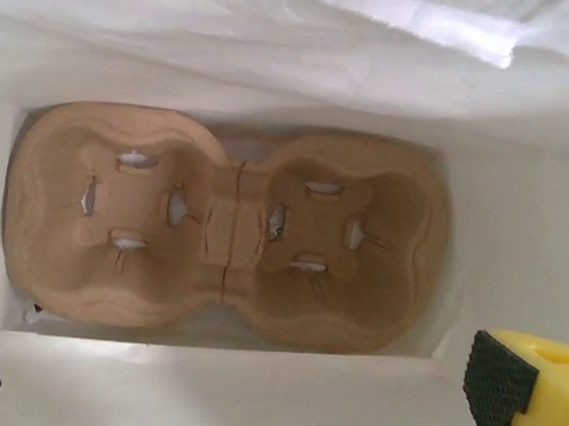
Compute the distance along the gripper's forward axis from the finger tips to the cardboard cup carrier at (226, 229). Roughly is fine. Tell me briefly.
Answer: Roughly 15 cm.
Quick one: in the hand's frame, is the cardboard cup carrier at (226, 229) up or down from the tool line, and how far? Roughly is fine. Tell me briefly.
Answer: It's 7 cm down in the gripper's frame.
